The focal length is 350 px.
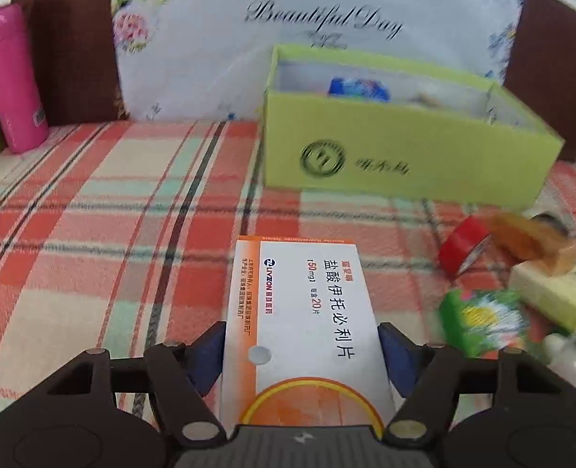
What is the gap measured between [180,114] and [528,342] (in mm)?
430

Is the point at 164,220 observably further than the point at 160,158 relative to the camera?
No

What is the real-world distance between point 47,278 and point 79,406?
200 millimetres

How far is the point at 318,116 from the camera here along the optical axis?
0.824ft

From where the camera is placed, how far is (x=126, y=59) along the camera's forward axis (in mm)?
351

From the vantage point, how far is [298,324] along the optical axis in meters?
0.140

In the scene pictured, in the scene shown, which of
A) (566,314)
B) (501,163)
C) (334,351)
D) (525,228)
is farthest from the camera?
(501,163)

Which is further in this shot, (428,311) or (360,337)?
(428,311)

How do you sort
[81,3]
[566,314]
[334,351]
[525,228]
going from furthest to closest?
[81,3] > [525,228] > [566,314] > [334,351]

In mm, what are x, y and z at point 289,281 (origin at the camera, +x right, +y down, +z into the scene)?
(0, 22, 159)

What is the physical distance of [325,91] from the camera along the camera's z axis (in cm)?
38.5

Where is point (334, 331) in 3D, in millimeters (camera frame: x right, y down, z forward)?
(19, 39, 138)

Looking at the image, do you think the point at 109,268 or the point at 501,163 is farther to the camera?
the point at 501,163

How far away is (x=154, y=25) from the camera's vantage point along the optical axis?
326 millimetres

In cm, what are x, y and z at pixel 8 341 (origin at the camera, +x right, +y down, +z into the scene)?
(-19.0, 7.0, 17.2)

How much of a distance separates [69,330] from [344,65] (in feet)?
1.210

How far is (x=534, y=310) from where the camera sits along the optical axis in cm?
22.0

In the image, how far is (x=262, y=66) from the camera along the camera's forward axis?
0.372 meters

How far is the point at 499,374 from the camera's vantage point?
0.076 m

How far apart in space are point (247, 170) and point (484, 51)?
1.073ft

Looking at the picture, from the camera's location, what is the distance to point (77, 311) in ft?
0.652

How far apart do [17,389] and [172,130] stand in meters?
0.309

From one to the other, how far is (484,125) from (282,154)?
0.555 ft
